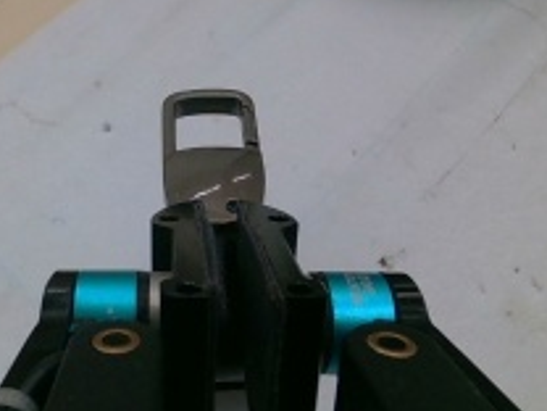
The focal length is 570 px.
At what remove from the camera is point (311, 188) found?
0.277 metres

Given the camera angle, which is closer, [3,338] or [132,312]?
[132,312]

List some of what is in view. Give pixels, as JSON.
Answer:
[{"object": "dark metal clasp", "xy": [211, 156]}]

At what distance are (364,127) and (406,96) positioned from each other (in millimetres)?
29

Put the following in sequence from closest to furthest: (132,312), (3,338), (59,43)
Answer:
1. (132,312)
2. (3,338)
3. (59,43)

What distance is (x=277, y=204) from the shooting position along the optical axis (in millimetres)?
273

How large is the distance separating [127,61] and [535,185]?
21.5 centimetres

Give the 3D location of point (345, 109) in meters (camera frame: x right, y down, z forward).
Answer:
(0.034, -0.048, 0.301)

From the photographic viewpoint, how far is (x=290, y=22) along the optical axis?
334 millimetres

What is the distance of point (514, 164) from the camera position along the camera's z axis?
0.284 metres

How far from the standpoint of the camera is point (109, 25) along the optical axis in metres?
0.337

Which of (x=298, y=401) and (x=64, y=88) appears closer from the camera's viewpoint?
(x=298, y=401)

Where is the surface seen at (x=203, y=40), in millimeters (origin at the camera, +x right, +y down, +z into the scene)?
(-41, -94, 328)

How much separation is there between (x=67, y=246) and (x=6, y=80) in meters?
0.123

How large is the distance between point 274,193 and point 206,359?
0.650ft

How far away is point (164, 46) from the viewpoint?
327mm

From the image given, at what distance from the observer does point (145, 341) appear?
69 millimetres

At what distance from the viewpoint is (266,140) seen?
0.957 feet
